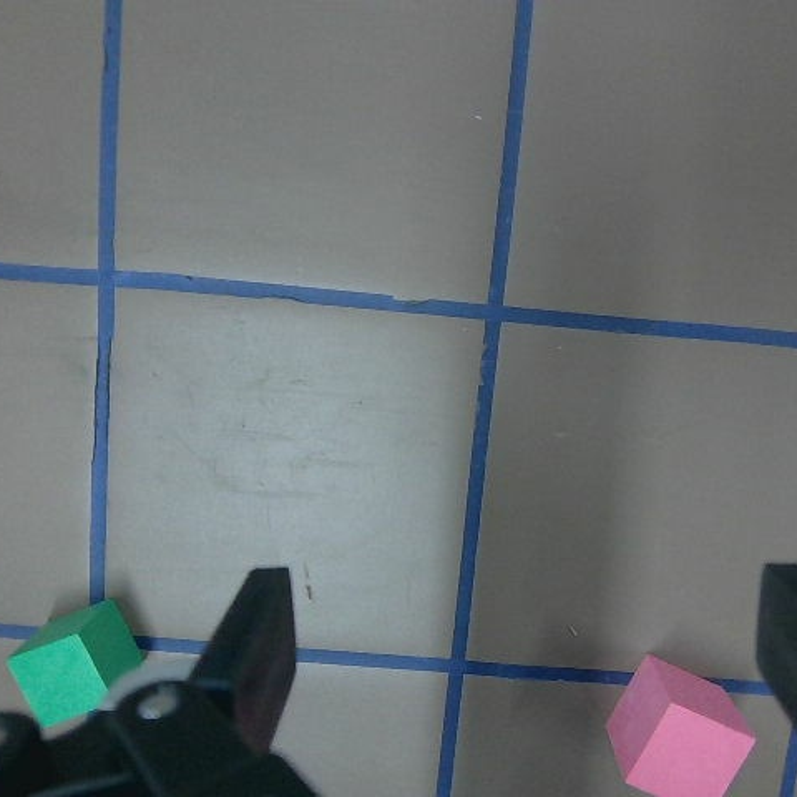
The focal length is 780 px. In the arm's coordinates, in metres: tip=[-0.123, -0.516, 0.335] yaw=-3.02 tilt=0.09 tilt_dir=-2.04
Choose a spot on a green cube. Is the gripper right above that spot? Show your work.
Green cube: at (65, 668)
Spot straight below the gripper: (473, 387)
Error right in the image ≈ -0.244 m
Error up in the image ≈ -0.156 m
Image right, in the arm's axes = (cos(yaw), sin(yaw)) = (cos(-3.02), sin(-3.02)) = (-0.993, -0.121)
Image up, in the arm's axes = (-sin(yaw), cos(yaw)) = (0.121, -0.993)
Move = error right × image right + error up × image up = -0.244 × (-0.993, -0.121) + (-0.156) × (0.121, -0.993) = (0.223, 0.184) m
Target = tip + move = (-0.123, -0.516) + (0.223, 0.184) = (0.100, -0.332) m
Distance to move = √(0.223² + 0.184²) = 0.289 m
Lined up (within 0.02 m)? 0.289 ≥ 0.02, so no
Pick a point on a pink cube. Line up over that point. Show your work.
Pink cube: at (681, 739)
Spot straight below the gripper: (473, 387)
Error right in the image ≈ 0.122 m
Error up in the image ≈ -0.210 m
Image right, in the arm's axes = (cos(yaw), sin(yaw)) = (cos(-3.02), sin(-3.02)) = (-0.993, -0.121)
Image up, in the arm's axes = (-sin(yaw), cos(yaw)) = (0.121, -0.993)
Move = error right × image right + error up × image up = 0.122 × (-0.993, -0.121) + (-0.210) × (0.121, -0.993) = (-0.147, 0.194) m
Target = tip + move = (-0.123, -0.516) + (-0.147, 0.194) = (-0.270, -0.322) m
Distance to move = √((-0.147)² + 0.194²) = 0.243 m
Lined up to begin with (within 0.02 m)? 0.243 ≥ 0.02, so no
